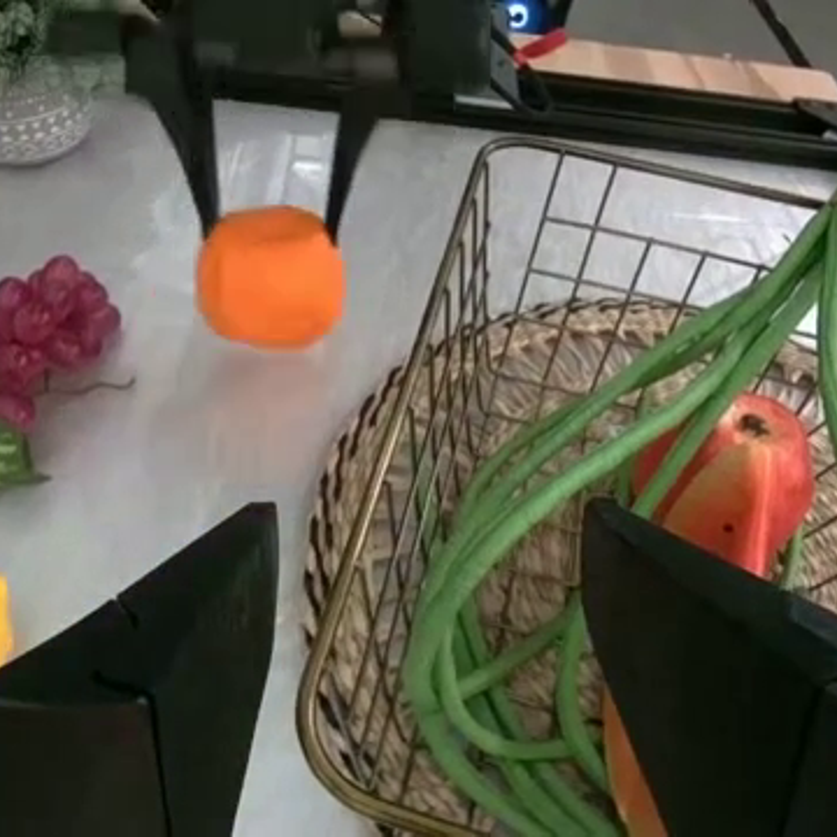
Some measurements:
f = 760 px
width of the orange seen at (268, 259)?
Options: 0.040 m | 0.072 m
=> 0.072 m
